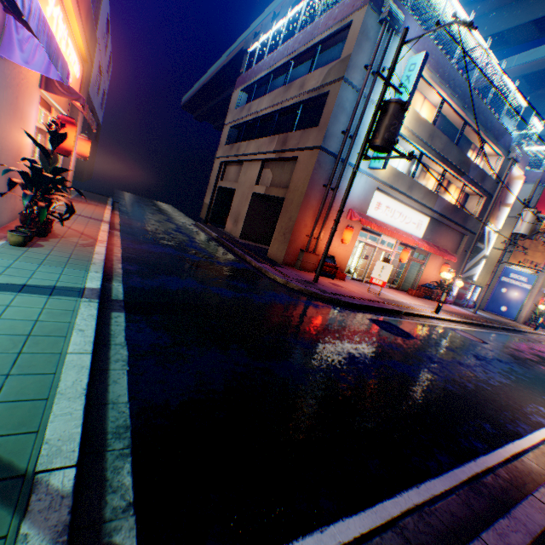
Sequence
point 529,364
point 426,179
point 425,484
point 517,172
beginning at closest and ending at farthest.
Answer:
point 425,484 < point 529,364 < point 426,179 < point 517,172

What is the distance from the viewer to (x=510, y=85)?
17703 millimetres

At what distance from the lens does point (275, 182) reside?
1661cm

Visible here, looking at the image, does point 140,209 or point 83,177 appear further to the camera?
point 83,177

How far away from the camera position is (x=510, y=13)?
2288 cm

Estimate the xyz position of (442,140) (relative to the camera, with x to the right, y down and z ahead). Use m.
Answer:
(10.13, -7.90, 16.25)

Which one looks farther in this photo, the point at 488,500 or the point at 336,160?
the point at 336,160

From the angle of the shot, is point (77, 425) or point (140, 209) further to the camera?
point (140, 209)

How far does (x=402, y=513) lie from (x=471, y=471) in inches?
62.3

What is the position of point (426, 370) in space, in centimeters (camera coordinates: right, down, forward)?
(361, 229, 641)

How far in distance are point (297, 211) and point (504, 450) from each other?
10942 mm

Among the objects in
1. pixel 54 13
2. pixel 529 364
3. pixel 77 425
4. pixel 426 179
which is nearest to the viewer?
pixel 77 425

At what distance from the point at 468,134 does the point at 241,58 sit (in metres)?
43.3

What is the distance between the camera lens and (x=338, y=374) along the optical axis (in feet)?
15.8

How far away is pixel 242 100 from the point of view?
2372cm

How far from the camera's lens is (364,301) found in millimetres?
11258

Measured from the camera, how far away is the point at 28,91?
5.88 m

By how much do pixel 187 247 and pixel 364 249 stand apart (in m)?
12.0

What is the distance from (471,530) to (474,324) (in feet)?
54.1

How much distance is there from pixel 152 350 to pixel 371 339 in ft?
18.5

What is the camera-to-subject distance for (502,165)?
20.2 metres

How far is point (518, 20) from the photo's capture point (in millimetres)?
23297

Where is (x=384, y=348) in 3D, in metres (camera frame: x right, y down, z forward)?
(2.85, 1.94, 6.93)
